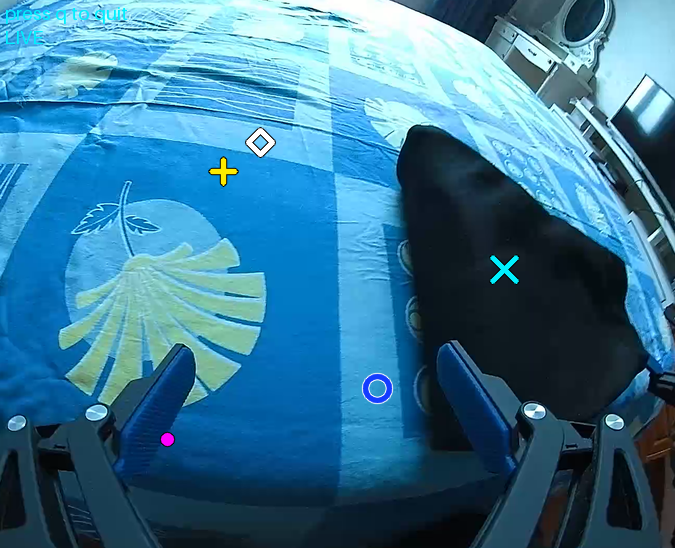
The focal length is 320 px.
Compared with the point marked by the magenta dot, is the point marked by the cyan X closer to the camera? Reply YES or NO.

NO

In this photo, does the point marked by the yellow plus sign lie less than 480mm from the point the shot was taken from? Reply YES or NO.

YES

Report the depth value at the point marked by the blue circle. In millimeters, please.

approx. 189mm

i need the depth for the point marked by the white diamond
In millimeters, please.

approx. 262mm

